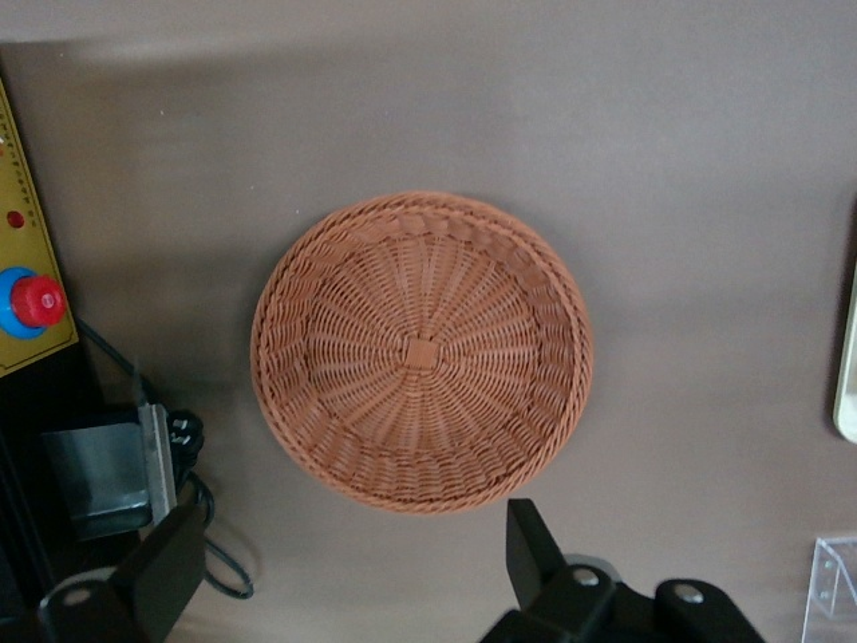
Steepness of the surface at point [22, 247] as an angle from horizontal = 87 deg
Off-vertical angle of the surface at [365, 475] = 34 deg
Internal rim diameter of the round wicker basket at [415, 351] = 27.4 centimetres
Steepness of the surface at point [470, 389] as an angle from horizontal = 1 deg
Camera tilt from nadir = 16 deg
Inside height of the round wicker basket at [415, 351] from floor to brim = 4.3 centimetres
